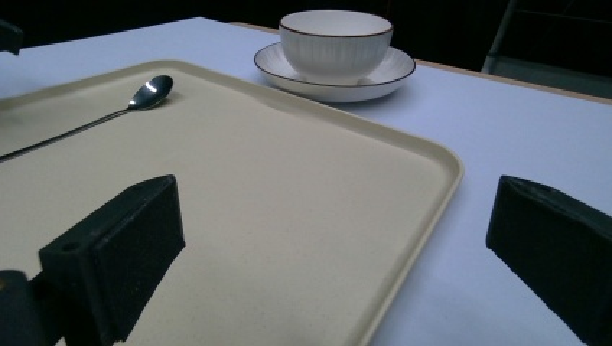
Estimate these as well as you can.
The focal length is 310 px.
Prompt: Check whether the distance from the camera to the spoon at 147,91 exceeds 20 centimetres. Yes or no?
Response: yes

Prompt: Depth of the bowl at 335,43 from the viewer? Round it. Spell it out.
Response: twenty-eight centimetres

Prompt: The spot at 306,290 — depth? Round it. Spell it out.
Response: sixteen centimetres

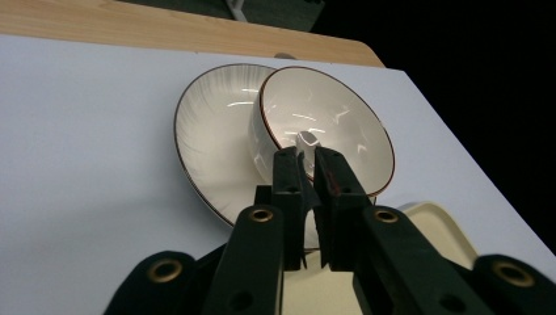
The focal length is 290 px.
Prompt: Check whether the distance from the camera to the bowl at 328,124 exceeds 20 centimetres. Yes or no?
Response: yes

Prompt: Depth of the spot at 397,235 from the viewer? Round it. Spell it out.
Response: six centimetres

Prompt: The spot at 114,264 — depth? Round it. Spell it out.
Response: seventeen centimetres

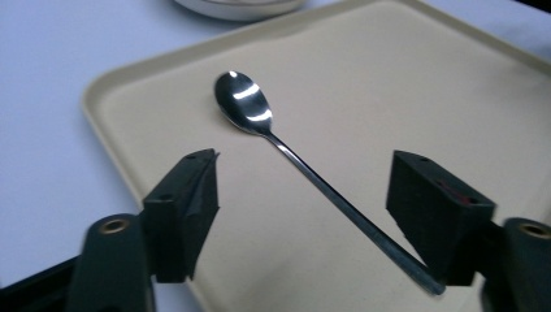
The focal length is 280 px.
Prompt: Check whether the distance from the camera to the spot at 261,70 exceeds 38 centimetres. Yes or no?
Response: no

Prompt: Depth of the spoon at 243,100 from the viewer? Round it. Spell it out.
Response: twenty centimetres

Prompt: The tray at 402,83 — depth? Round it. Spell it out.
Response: twenty-six centimetres

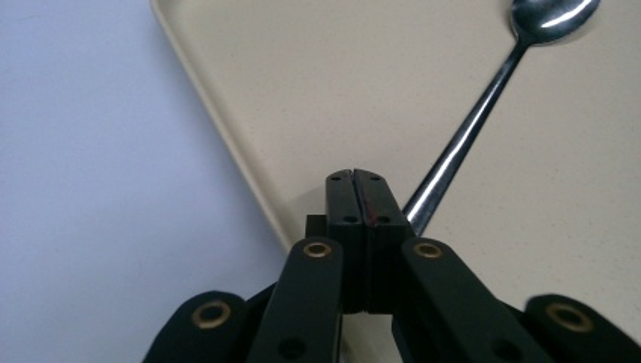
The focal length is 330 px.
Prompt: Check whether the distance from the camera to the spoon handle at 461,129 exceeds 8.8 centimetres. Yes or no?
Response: yes

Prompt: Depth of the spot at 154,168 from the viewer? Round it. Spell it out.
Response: thirteen centimetres

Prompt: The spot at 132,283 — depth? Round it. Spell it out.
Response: eleven centimetres

